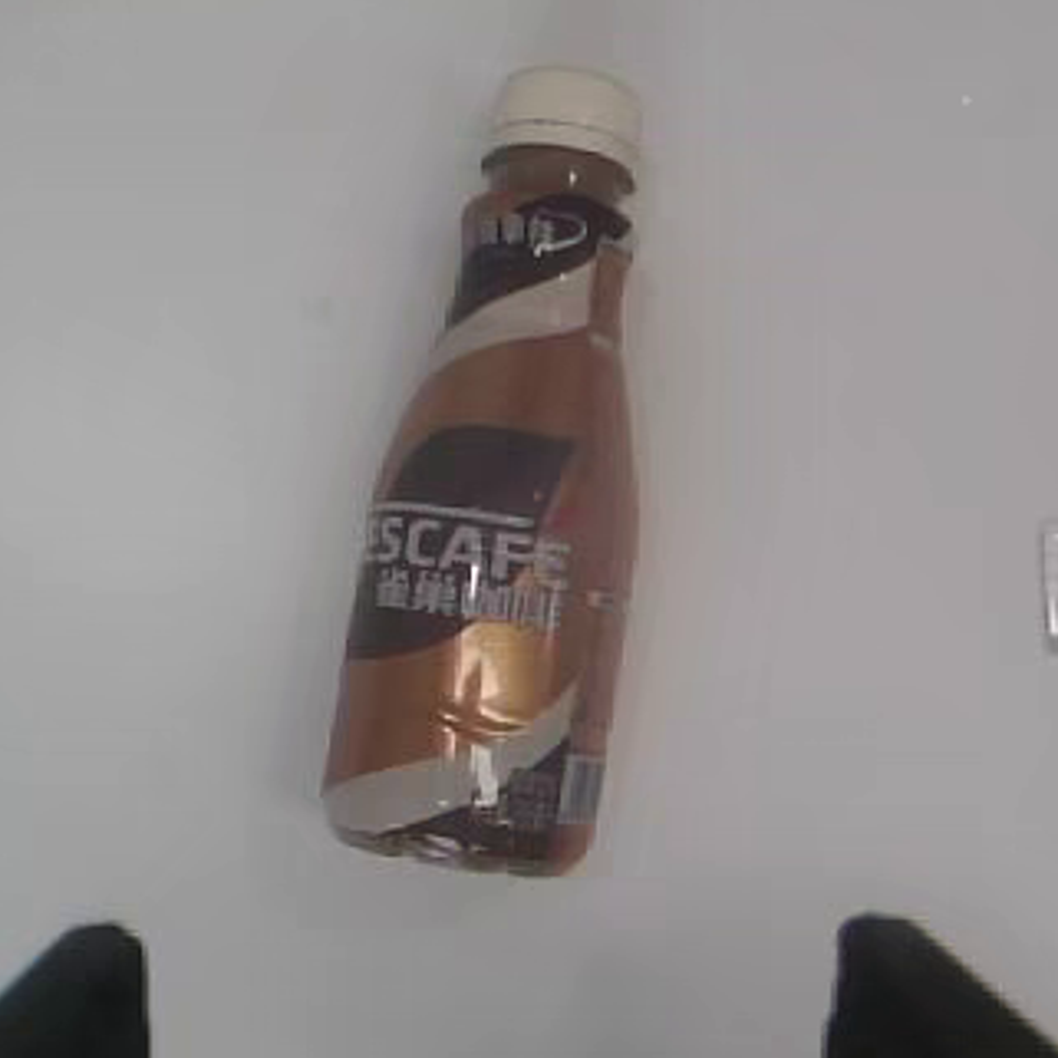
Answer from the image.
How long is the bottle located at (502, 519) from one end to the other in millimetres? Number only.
161
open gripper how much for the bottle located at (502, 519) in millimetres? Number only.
50
